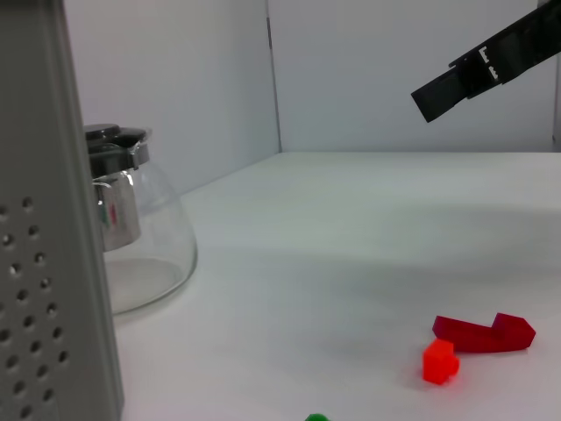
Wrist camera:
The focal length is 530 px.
Seen from the camera, the orange cube lies at a depth of 26 cm.
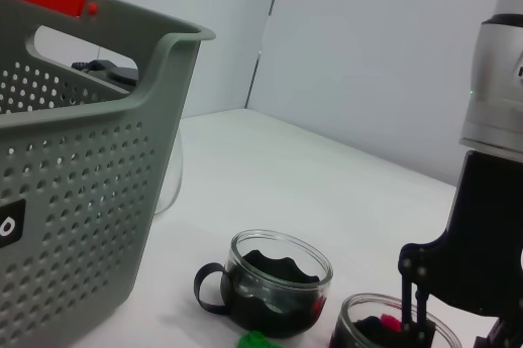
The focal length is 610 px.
Seen from the camera, the bin lies at a depth of 27 cm.
